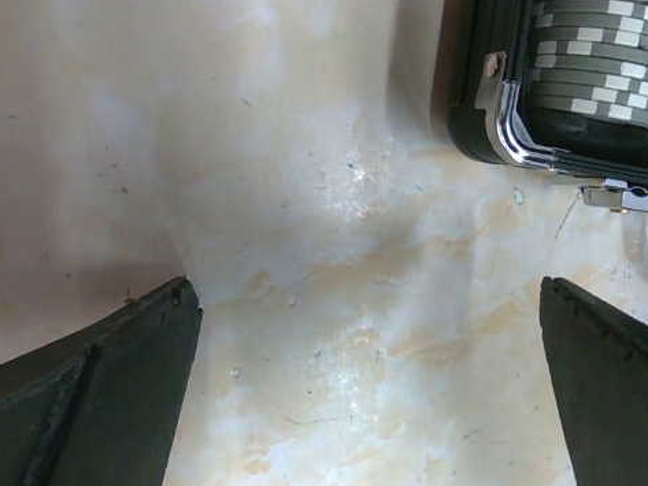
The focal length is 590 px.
The z-distance from the camera to the spot at (140, 366) is 116 mm.
The camera's distance to the spot at (147, 318) comes out to 119 mm.
Relative to the camera, the spot at (92, 460) sits at a depth of 97 mm.
As the crow flies, the spot at (140, 366) to the spot at (324, 65) is 90 mm.
From where the picture was taken, the spot at (240, 184) is about 157 mm away.
From the lens, the spot at (591, 248) is about 200 mm away.
